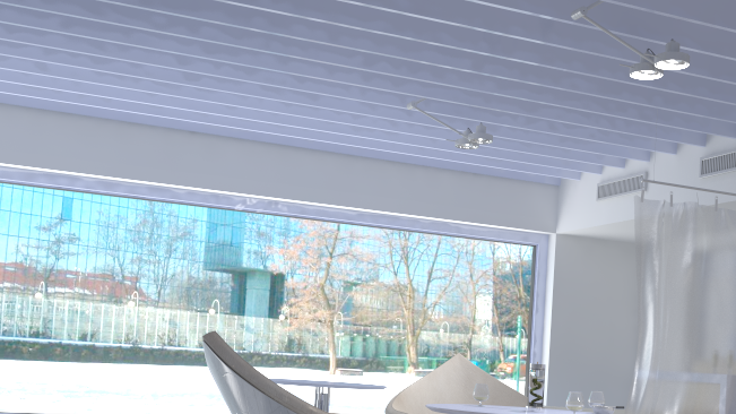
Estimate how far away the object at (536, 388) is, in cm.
391.0
